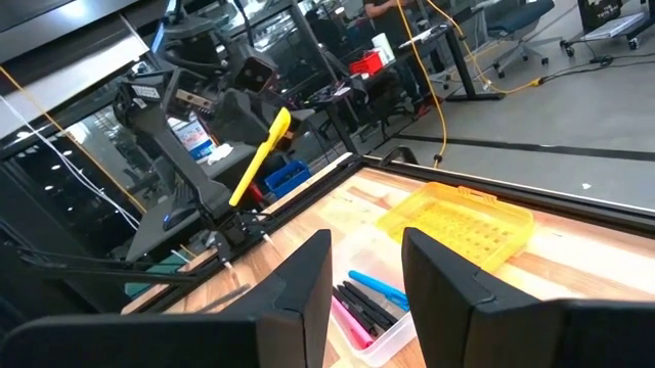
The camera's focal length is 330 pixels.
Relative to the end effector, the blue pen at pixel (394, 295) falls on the right.
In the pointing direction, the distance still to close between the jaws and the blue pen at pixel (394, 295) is 244 mm.
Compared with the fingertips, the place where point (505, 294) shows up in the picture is lower.
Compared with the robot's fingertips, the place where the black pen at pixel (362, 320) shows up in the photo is lower.
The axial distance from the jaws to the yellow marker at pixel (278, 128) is 283 mm.
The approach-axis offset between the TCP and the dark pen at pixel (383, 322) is 217 mm.
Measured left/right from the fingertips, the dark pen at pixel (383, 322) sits 48 mm right.
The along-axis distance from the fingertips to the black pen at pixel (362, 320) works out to 233 mm.
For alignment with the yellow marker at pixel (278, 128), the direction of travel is left.
